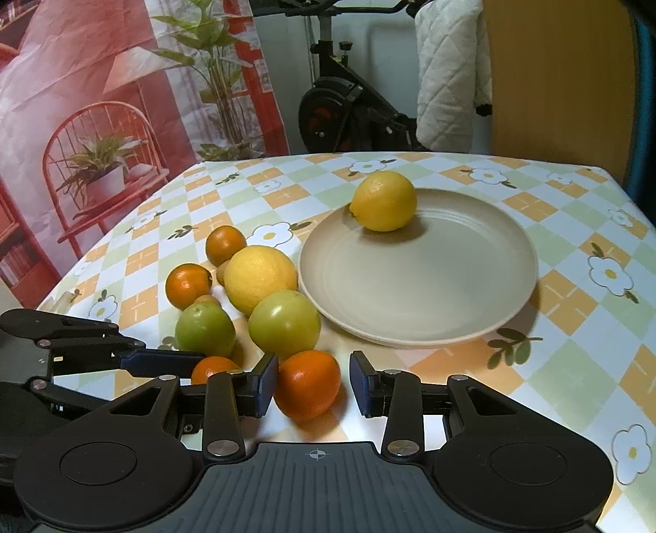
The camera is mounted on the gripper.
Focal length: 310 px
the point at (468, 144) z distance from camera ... 0.707 meters.
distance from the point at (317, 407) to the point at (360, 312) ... 0.087 meters.
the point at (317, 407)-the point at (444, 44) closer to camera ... The point at (317, 407).
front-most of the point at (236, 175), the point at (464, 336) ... The point at (464, 336).
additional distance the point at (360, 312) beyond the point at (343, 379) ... 0.033 meters.
